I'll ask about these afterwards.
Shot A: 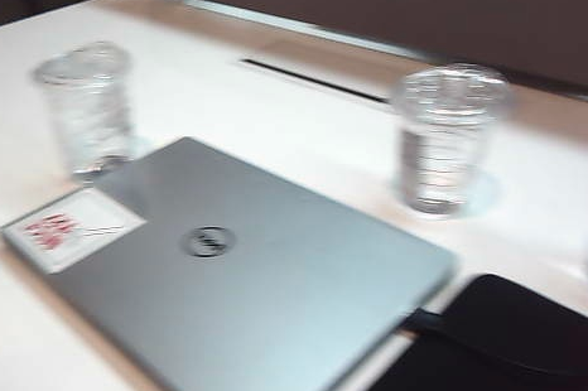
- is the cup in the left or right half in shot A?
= right
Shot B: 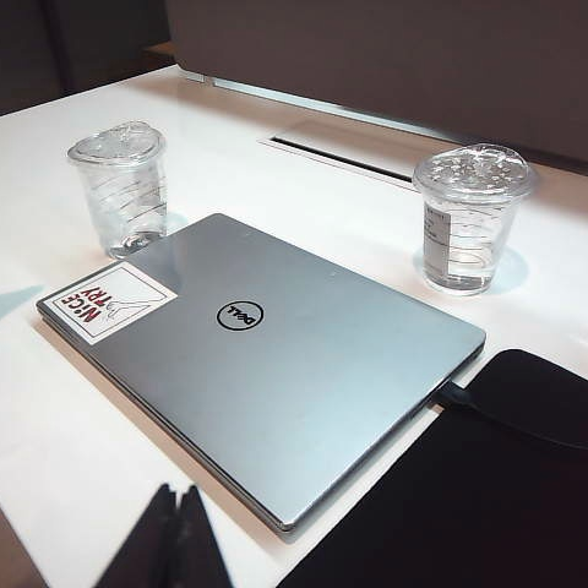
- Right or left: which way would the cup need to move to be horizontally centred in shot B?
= right
